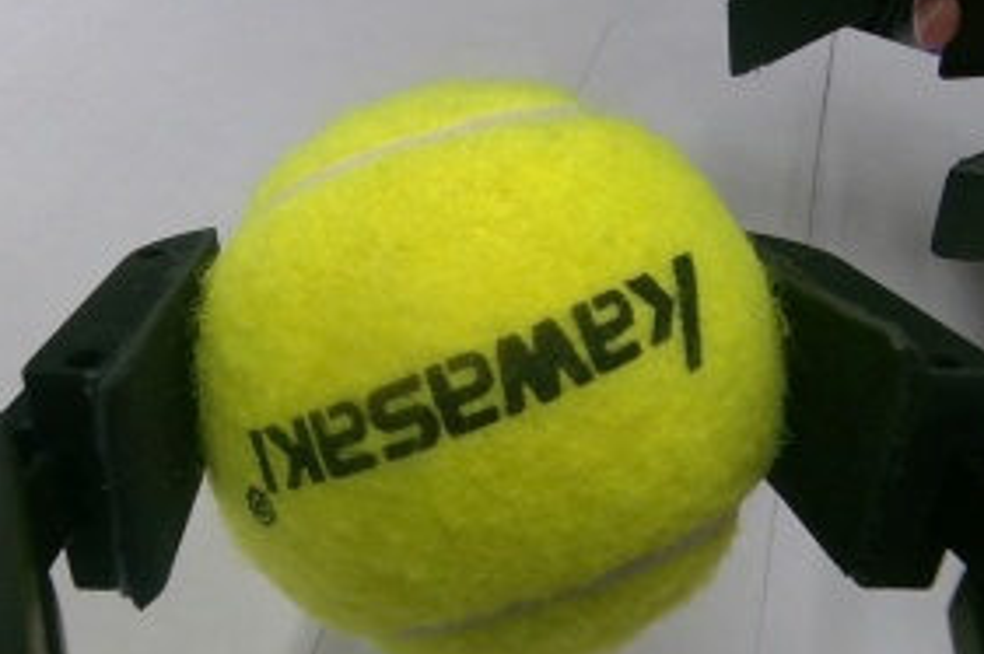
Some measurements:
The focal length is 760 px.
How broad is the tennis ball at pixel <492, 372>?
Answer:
Approximately 5.0 centimetres.
